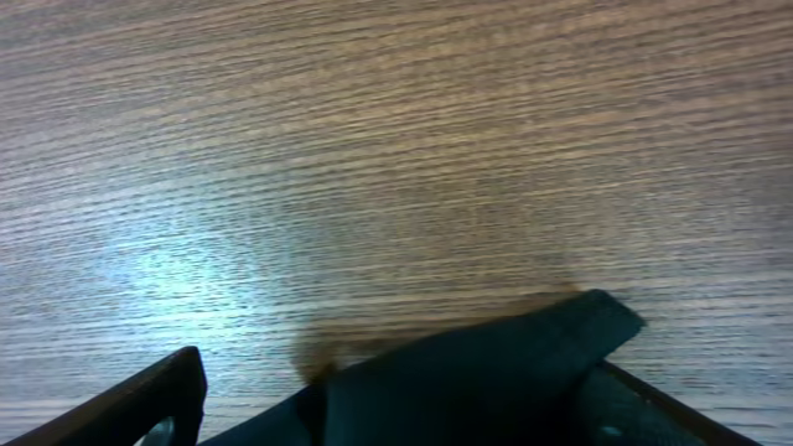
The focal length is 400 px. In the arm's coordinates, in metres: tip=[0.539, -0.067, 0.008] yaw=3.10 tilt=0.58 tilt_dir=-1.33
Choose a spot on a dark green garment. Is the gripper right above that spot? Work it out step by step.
Dark green garment: at (499, 383)
Spot straight below the gripper: (399, 358)
Error right in the image ~ 0.025 m
Error up in the image ~ -0.004 m
Image right, in the arm's axes = (cos(yaw), sin(yaw)) = (cos(3.10), sin(3.10)) = (-0.999, 0.042)
Image up, in the arm's axes = (-sin(yaw), cos(yaw)) = (-0.042, -0.999)
Move = error right * image right + error up * image up = 0.025 * (-0.999, 0.042) + (-0.004) * (-0.042, -0.999) = (-0.025, 0.005) m
Target = tip + move = (0.539, -0.067) + (-0.025, 0.005) = (0.514, -0.062) m
Distance to move = sqrt((-0.025)**2 + 0.005**2) = 0.025 m
Lined up (within 0.02 m)? 0.025 >= 0.02, so no
